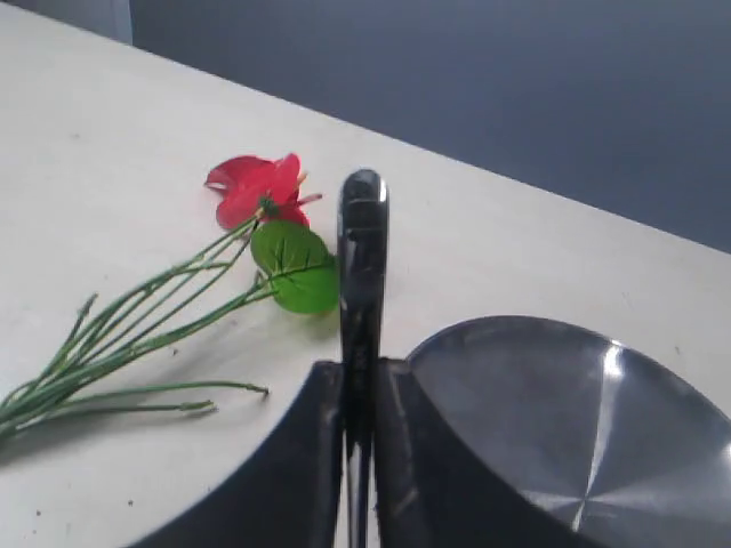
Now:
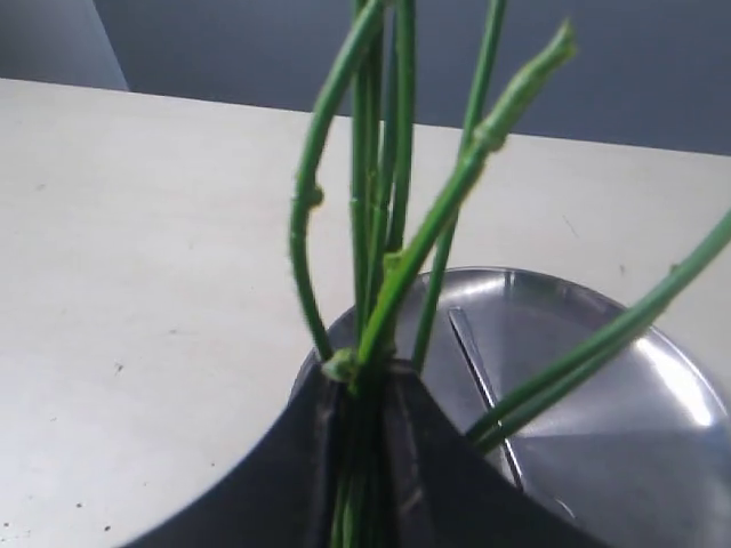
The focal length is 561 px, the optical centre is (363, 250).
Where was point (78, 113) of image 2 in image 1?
[108, 66]
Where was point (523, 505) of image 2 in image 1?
on the gripper
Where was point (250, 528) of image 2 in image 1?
on the gripper
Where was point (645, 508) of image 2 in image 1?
out of view
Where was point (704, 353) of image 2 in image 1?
out of view
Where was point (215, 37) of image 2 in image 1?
[249, 27]
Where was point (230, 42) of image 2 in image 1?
[263, 37]
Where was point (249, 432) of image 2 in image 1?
hidden
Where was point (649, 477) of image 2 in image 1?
out of view
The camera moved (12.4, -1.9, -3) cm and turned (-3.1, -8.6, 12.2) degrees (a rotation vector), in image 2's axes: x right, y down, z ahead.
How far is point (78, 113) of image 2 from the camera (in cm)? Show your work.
Match in image 1: (108, 66)
Lens distortion: small
With the camera's turn undone = (108, 66) rotated by (3.1, 8.6, -12.2) degrees = (166, 91)
Disparity in x = 166 − 78 = 88 px
Pixels from centre = 166 − 363 = -197 px
Depth = (focal length × move right − pixels from centre × move ahead) ÷ disparity = (561 × 12.4 − (-197) × (-3)) ÷ 88 = (6956.4 − 591) ÷ 88 = 6365.4 ÷ 88 = 72.3 cm
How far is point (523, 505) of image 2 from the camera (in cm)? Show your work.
Match in image 1: it moves with the camera, so can't triangulate
Depth ≈ 6.8 cm
